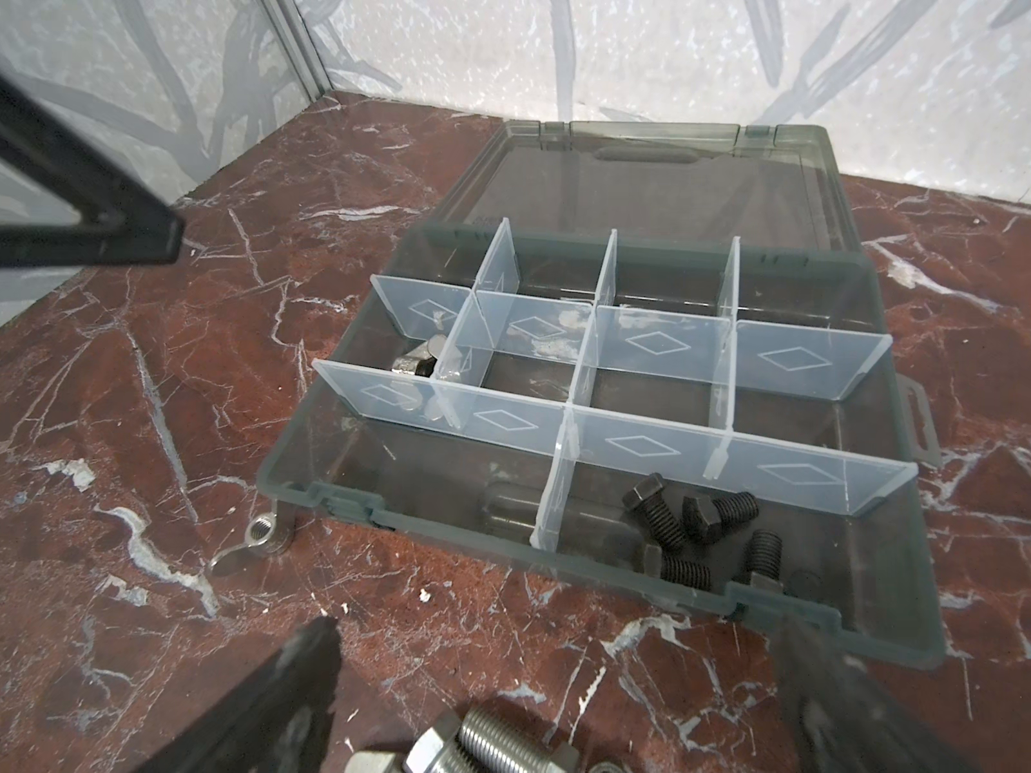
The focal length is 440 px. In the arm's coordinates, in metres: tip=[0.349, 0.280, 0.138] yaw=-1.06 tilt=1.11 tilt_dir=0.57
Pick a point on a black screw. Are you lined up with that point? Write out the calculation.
Black screw: pixel (642, 500)
Going straight down, the gripper lands at: (583, 686)
Gap right in the image ~ 0.035 m
Gap up in the image ~ 0.070 m
Image right, in the arm's axes = (cos(yaw), sin(yaw)) = (cos(-1.06), sin(-1.06)) = (0.489, -0.872)
Image up, in the arm's axes = (-sin(yaw), cos(yaw)) = (0.872, 0.489)
Move = gap right * image right + gap up * image up = 0.035 * (0.489, -0.872) + 0.070 * (0.872, 0.489) = (0.078, 0.004) m
New position = tip + move = (0.349, 0.280) + (0.078, 0.004) = (0.427, 0.284) m
Distance to move = sqrt(0.078**2 + 0.004**2) = 0.078 m
Lined up (within 0.02 m)? 0.078 >= 0.02, so no
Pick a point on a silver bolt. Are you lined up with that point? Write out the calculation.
Silver bolt: pixel (504, 750)
Going straight down, the gripper lands at: (583, 686)
Gap right in the image ~ -0.031 m
Gap up in the image ~ -0.021 m
Image right, in the arm's axes = (cos(yaw), sin(yaw)) = (cos(-1.06), sin(-1.06)) = (0.489, -0.872)
Image up, in the arm's axes = (-sin(yaw), cos(yaw)) = (0.872, 0.489)
Move = gap right * image right + gap up * image up = -0.031 * (0.489, -0.872) + (-0.021) * (0.872, 0.489) = (-0.033, 0.017) m
New position = tip + move = (0.349, 0.280) + (-0.033, 0.017) = (0.316, 0.297) m
Distance to move = sqrt((-0.033)**2 + 0.017**2) = 0.037 m
Lined up (within 0.02 m)? 0.037 >= 0.02, so no
